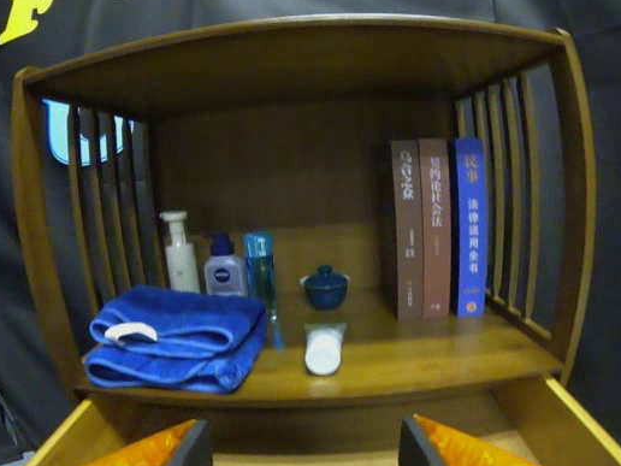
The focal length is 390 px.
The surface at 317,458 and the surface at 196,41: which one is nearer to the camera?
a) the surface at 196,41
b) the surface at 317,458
a
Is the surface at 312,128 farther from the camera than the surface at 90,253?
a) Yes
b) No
a
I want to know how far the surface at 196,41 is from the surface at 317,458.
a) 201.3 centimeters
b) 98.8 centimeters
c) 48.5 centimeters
c
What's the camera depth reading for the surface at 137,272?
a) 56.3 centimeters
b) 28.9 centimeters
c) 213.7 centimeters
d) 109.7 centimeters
a
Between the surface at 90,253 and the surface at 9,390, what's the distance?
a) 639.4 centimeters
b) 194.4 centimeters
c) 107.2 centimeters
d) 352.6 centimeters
c
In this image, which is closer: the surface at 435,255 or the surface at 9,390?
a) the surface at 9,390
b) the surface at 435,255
b
